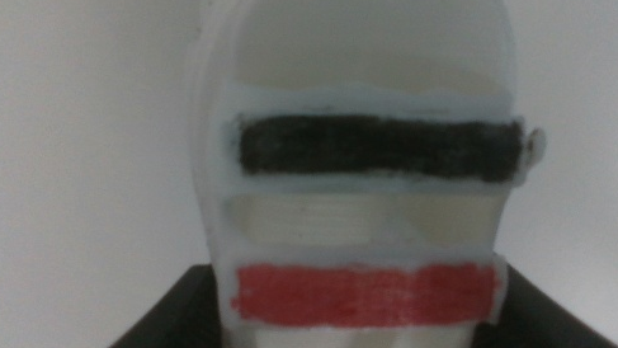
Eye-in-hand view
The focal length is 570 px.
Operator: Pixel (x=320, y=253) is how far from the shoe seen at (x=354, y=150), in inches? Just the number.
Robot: 0.6
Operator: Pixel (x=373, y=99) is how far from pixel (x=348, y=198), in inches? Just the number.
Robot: 0.6
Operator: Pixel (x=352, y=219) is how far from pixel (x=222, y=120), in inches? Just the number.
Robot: 0.9
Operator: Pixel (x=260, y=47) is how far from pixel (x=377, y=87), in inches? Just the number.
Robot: 0.7
